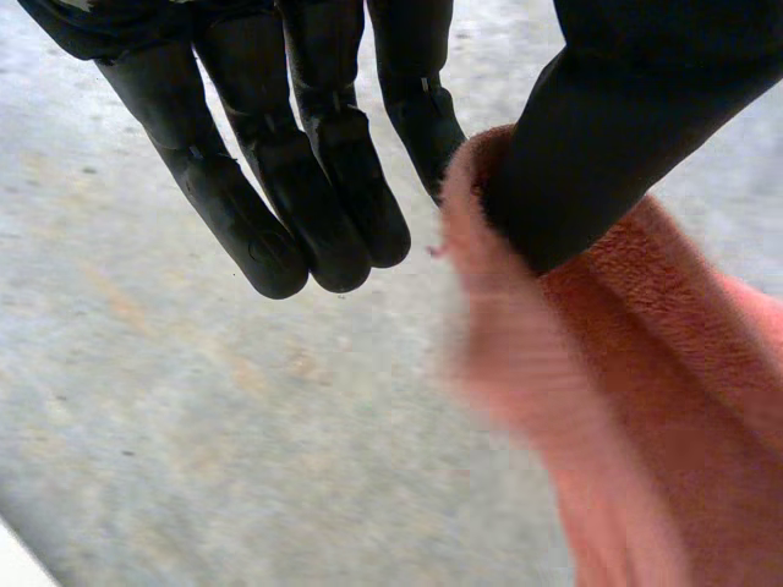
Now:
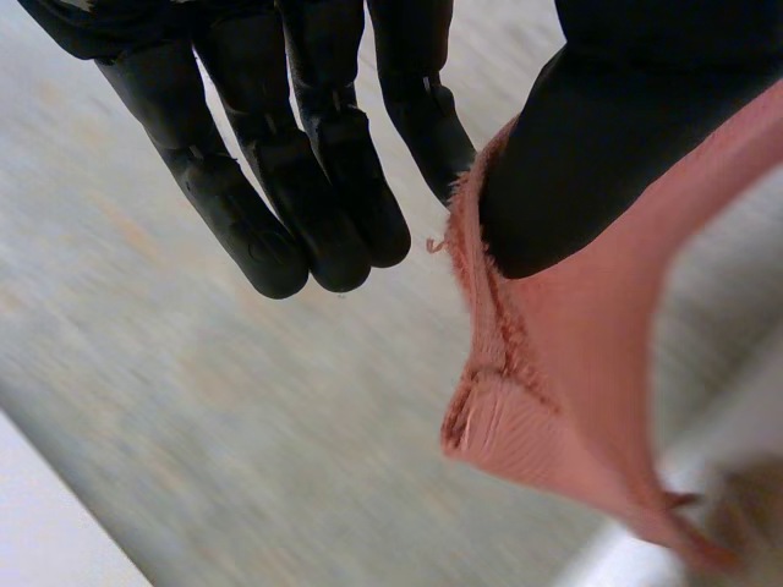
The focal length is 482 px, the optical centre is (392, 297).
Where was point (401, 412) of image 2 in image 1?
[393, 487]
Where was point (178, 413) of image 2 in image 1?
[165, 490]
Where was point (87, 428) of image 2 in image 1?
[69, 507]
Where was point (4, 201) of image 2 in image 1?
out of view
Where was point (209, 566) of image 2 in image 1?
out of view
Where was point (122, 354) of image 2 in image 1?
[108, 428]
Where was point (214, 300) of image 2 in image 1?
[205, 372]
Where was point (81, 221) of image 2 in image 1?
[66, 290]
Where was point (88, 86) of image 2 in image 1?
[76, 148]
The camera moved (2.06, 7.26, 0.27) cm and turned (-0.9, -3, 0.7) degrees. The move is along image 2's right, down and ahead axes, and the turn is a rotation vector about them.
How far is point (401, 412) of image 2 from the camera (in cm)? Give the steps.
Same point in image 1: (393, 487)
Lens distortion: small
Without the rotation = (393, 487) rotated by (0.9, 3, -0.7) degrees = (420, 478)
Disparity in y = 478 - 412 = 66 px
Pixels from centre = 478 - 297 = 181 px
Depth = (focal length · move down - pixels from centre · move ahead) / disparity = (482 · 7.26 - 181 · 0.27) / 66 = (3499.32 - 48.87) / 66 = 3450.45 / 66 = 52.3 cm
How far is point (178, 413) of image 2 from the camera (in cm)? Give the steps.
Same point in image 1: (165, 490)
Lens distortion: small
Without the rotation = (165, 490) rotated by (0.9, 3, -0.7) degrees = (199, 480)
Disparity in y = 480 - 413 = 67 px
Pixels from centre = 480 - 297 = 183 px
Depth = (focal length · move down - pixels from centre · move ahead) / disparity = (482 · 7.26 - 183 · 0.27) / 67 = (3499.32 - 49.41) / 67 = 3449.91 / 67 = 51.5 cm
